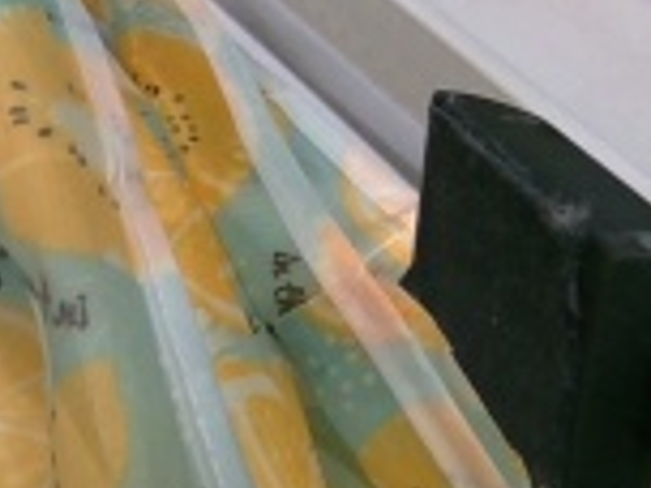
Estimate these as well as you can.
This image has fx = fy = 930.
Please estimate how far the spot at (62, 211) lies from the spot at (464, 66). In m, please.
0.099 m
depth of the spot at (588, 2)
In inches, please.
9.2 in
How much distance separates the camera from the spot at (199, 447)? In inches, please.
4.2 in
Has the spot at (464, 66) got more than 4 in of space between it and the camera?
yes
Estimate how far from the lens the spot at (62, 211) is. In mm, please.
111 mm
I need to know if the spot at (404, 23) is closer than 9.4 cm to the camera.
no
